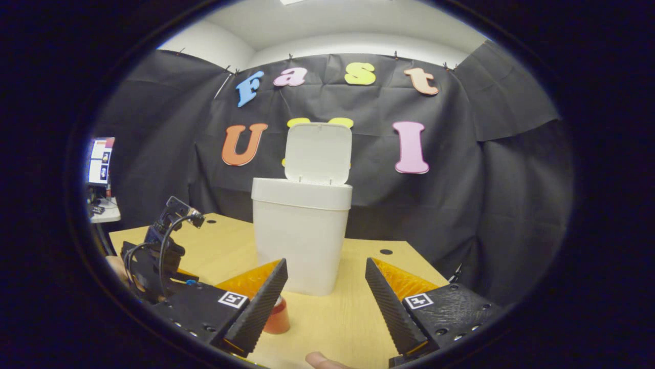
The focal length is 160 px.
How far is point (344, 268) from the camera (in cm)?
48.1
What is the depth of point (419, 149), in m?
0.655
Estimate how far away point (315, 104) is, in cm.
78.2
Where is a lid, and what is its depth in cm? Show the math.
Position in the image: (319, 141)
Opposite edges: (285, 150), (350, 155)
Span in the image = sqrt((350 - 285)**2 + (155 - 150)**2) = 65 px
True span ~ 19.3 cm
Distance from the camera = focal length * true span / span in the image = 160 * 19.3 / 65 = 47.5 cm
